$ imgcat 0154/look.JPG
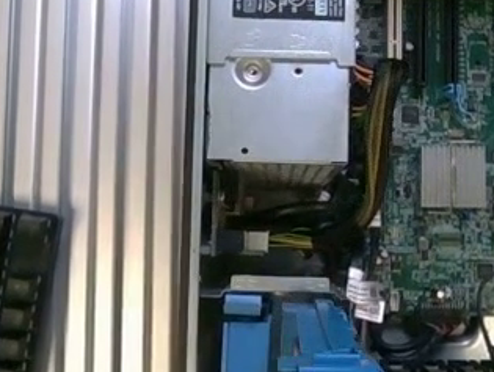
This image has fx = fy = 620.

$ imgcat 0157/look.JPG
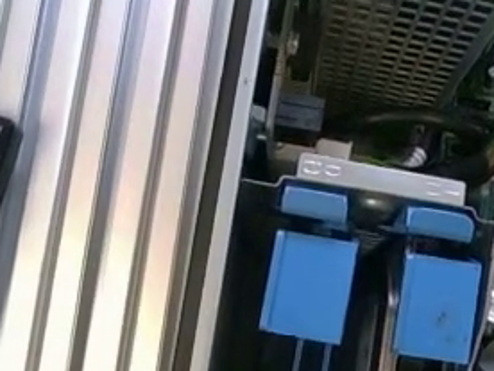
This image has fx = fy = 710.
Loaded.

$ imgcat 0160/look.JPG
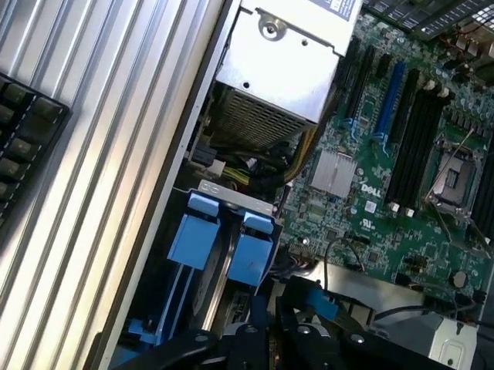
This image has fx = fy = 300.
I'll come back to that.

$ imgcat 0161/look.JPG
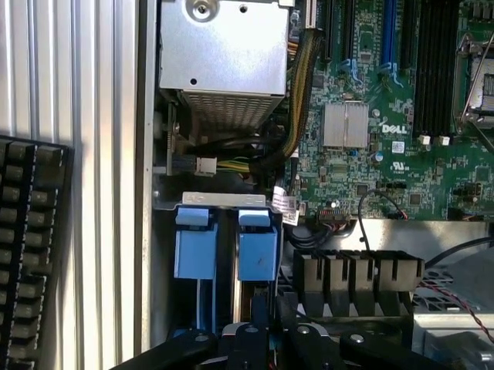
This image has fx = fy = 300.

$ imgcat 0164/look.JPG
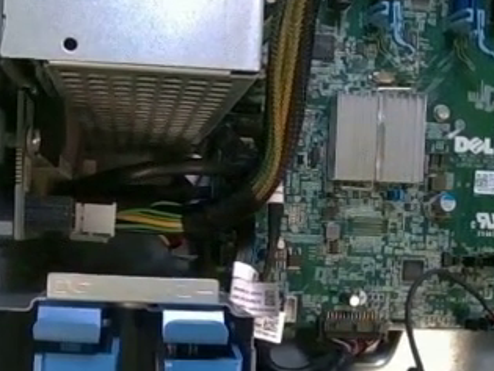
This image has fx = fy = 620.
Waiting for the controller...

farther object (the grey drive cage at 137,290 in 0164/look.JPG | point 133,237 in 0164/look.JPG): point 133,237 in 0164/look.JPG
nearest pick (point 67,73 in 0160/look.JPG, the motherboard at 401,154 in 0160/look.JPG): point 67,73 in 0160/look.JPG
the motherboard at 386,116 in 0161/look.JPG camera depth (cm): 30.2
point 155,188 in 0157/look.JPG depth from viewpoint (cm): 34.7
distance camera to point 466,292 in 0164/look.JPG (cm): 31.6
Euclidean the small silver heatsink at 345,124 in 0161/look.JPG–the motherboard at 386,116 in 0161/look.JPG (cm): 4.8
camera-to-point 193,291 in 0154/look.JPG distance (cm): 26.1
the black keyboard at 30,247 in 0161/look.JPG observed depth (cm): 27.6
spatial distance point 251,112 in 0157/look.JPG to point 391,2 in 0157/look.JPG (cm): 5.8
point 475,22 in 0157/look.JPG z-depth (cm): 20.2
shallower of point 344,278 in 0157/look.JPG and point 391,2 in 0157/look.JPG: point 344,278 in 0157/look.JPG
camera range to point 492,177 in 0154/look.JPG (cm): 40.6
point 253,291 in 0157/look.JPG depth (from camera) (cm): 18.4
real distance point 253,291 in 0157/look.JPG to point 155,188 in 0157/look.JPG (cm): 17.1
